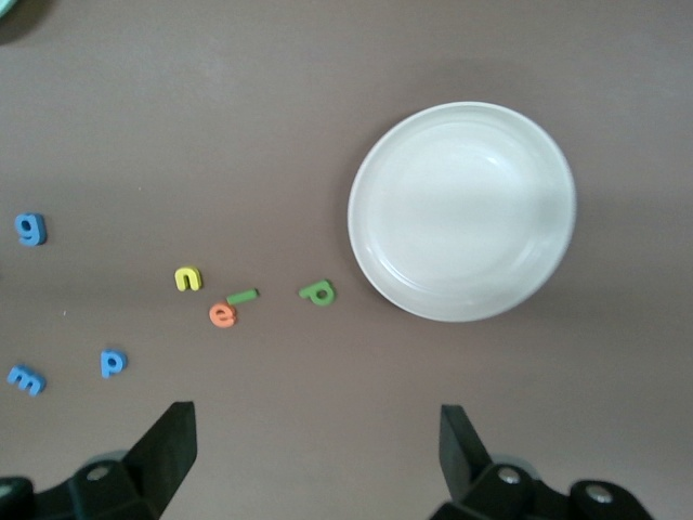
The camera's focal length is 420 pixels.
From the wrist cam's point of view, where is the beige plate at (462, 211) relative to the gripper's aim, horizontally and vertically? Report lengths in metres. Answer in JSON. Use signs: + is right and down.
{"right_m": 0.119, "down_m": -0.079}
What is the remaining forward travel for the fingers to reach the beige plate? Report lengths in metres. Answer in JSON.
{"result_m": 0.237}
